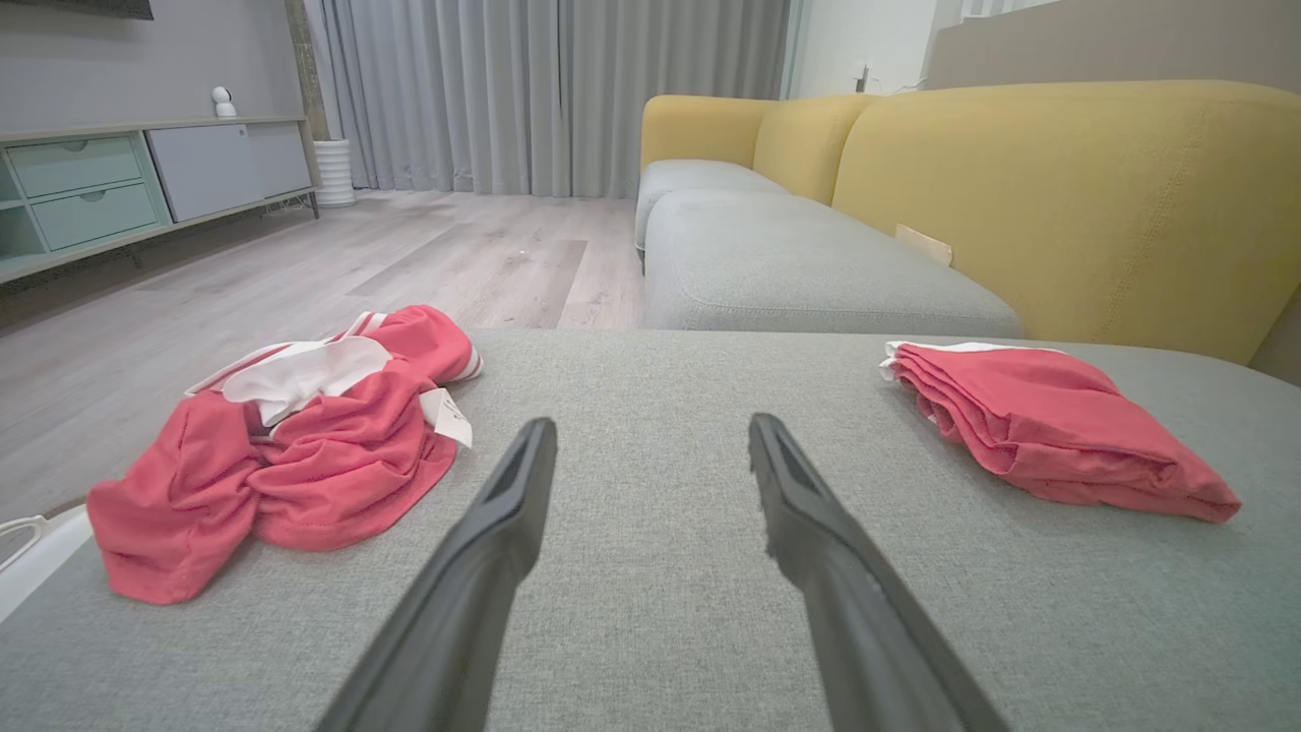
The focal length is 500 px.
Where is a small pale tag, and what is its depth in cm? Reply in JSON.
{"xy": [440, 410], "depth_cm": 29.7}
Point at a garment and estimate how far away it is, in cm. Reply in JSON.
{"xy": [1045, 423], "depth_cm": 27.5}
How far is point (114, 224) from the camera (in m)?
1.55
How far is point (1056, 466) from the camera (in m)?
0.27
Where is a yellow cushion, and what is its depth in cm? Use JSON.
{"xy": [1104, 194], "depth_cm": 68.0}
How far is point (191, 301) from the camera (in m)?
1.55
